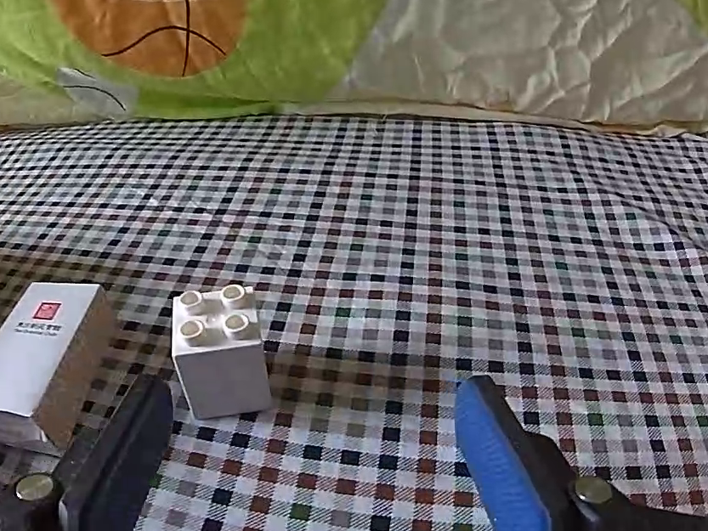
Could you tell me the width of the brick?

31 millimeters

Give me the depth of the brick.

172 millimeters

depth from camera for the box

177 millimeters

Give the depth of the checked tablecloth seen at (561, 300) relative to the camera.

230 millimeters

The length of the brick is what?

48 millimeters

